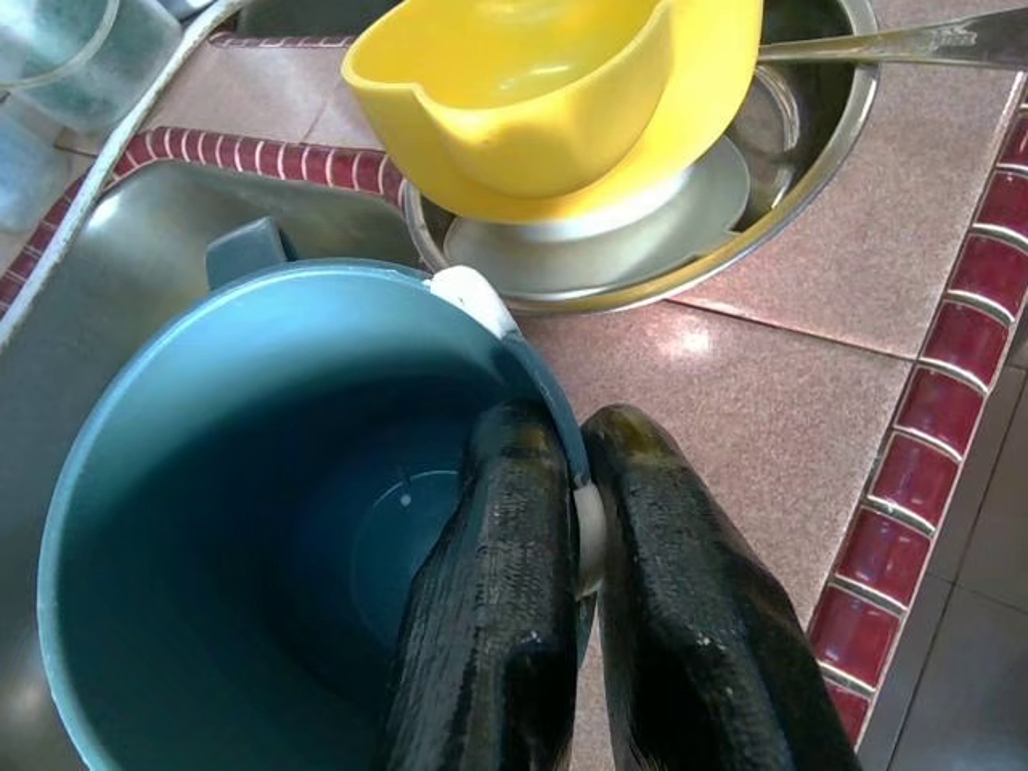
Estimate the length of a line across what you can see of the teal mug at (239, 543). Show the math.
True size ≈ 6.2 cm
Edges: (51, 691), (515, 328)
Size in the image = √((515 - 51)² + (691 - 328)²) = 589 px
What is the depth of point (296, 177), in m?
0.32
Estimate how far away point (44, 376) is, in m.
0.41
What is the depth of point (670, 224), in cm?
16.4
